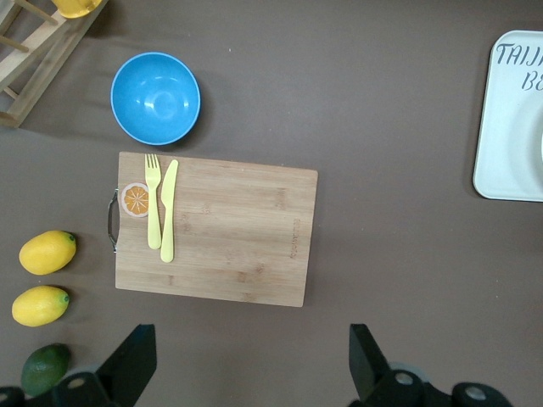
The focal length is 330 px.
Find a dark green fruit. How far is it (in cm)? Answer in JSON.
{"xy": [46, 366], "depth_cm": 54.9}
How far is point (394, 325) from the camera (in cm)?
58.4
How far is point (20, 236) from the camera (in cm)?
57.1
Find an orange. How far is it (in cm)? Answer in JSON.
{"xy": [134, 197], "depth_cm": 54.6}
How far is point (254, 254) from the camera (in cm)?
55.9
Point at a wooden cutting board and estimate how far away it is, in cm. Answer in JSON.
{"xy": [243, 215], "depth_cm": 55.0}
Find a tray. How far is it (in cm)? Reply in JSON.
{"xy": [507, 173], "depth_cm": 54.7}
